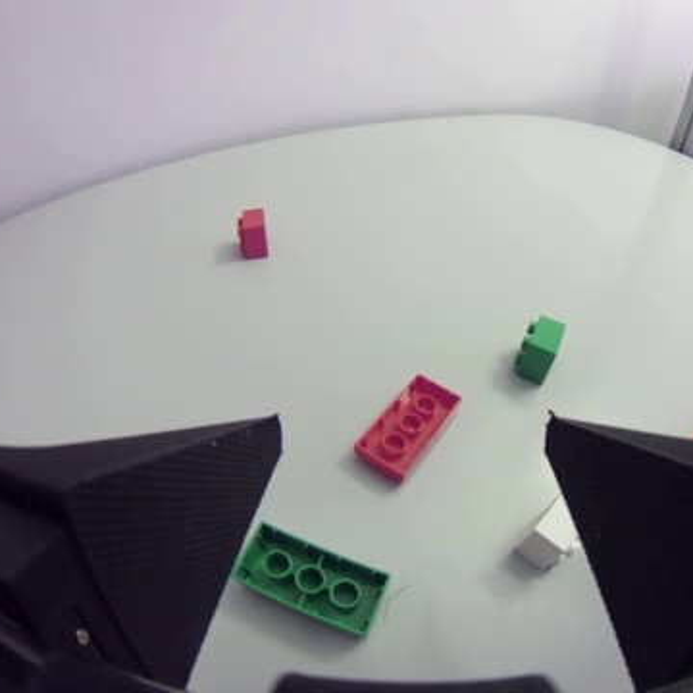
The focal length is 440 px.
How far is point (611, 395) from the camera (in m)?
0.279
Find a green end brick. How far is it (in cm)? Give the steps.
Pixel: (539, 345)
Edge pixels: (526, 377), (551, 321)
Size in pixels = √((551 − 526)² + (377 − 321)²) = 61 px
Physical size ≈ 4.0 cm
Depth = focal length × physical size ÷ size in pixels = 440 × 4.0 ÷ 61 = 28.9 cm
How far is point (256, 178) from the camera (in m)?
0.462
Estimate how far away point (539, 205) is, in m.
0.479
